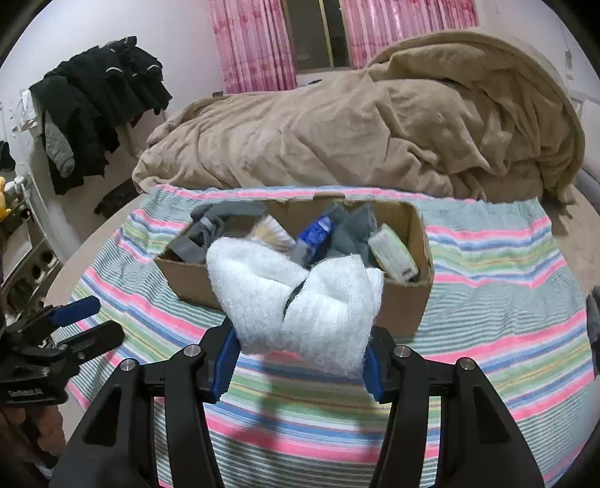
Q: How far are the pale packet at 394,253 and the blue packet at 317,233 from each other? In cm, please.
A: 6.8 cm
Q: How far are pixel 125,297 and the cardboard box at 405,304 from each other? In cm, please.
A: 36.2 cm
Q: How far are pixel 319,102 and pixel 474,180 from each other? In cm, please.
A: 34.2 cm
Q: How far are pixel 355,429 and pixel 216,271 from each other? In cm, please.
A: 14.5 cm
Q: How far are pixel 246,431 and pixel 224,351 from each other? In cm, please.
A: 10.7 cm
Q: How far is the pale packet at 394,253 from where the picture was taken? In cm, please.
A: 17.3 cm
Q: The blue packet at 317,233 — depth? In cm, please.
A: 20.2 cm
